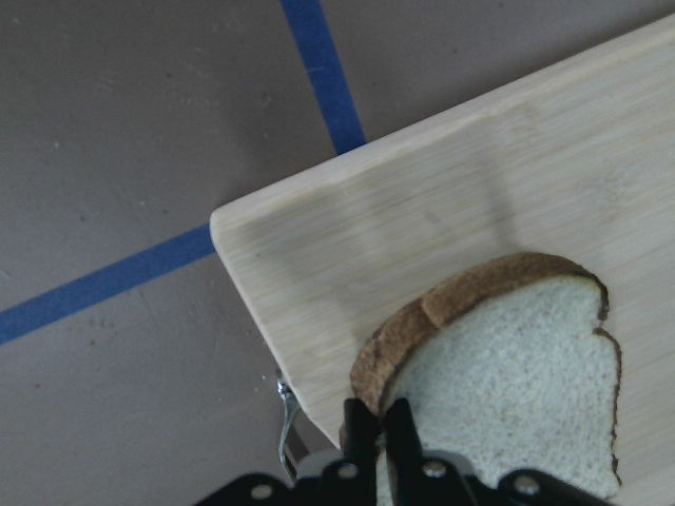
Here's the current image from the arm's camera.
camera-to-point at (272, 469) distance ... 199 millimetres.
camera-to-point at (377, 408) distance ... 149 millimetres.
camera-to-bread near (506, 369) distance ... 164 millimetres.
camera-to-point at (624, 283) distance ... 179 millimetres.
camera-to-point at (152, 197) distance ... 143 millimetres.
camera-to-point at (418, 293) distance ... 160 millimetres.
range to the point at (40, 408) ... 163 millimetres.
